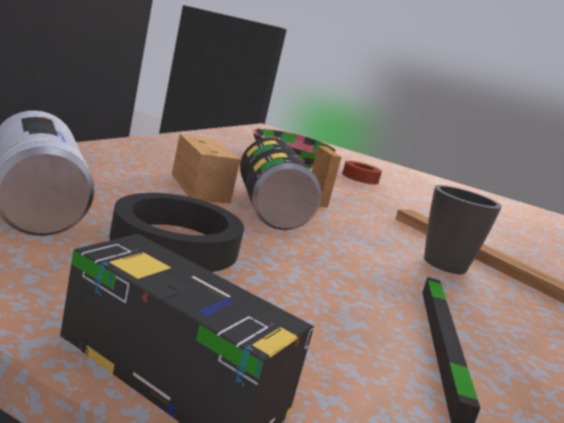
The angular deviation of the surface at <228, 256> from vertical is 0 degrees.
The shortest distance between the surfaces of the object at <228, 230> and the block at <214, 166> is 66 millimetres.
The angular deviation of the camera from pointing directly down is 73 degrees.
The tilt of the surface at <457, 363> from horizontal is 0 degrees.
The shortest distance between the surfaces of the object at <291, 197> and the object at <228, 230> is 47 millimetres.
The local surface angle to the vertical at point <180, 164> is 0 degrees.
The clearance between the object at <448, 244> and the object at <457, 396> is 67 millimetres.
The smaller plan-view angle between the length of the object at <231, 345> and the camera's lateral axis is 32 degrees.
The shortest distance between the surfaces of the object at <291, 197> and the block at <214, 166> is 9 millimetres.
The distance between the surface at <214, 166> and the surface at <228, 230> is 137 millimetres.
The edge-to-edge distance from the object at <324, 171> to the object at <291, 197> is 31 millimetres.
